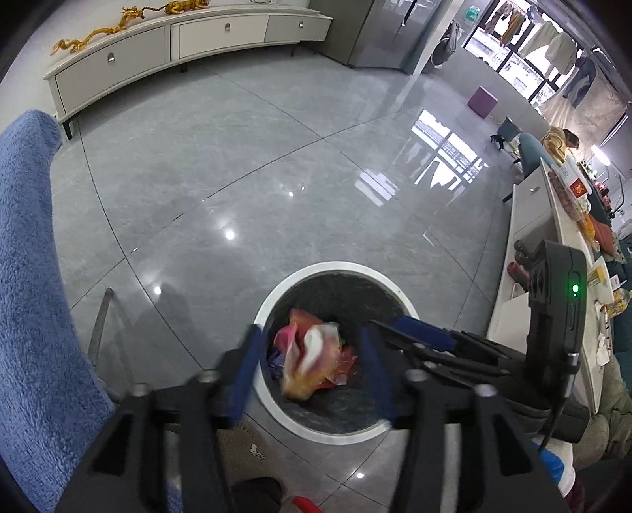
[request] What's the 3D distance the pink-yellow wrapper near (312, 359) to the white-rimmed trash bin near (273, 304)? Reply in plain English.
[reply] Looks like 13.8 cm.
[request] What is the depth separation between the white-rimmed trash bin near (273, 304) and the pink-yellow wrapper near (312, 359), the farther of the two? Reply in plain English.
[reply] About 7.7 cm further away.
[request] How distant is pixel (447, 215) from pixel (382, 87)? Reply in plain English.
[reply] Around 118.1 cm.
[request] From this vantage point, how far off is pixel (294, 130)? Reply in plain English.
[reply] Approximately 86.2 cm.
[request] Compute the depth of pixel (352, 363) in camera coordinates. Reply in plain English.
[reply] Roughly 46.3 cm from the viewpoint.
[request] For this photo, is pixel (284, 322) or pixel (476, 125) closer to the camera? Reply in plain English.
[reply] It looks like pixel (284, 322) is nearer.
[request] Not the pixel distance, the real one: how far is pixel (294, 130) from pixel (284, 322)? Reply in plain English.
[reply] Roughly 78.9 cm in a straight line.
[request] What's farther from the viewpoint: pixel (382, 87) or pixel (447, 215)? Reply in plain English.
[reply] Pixel (382, 87) is further away.
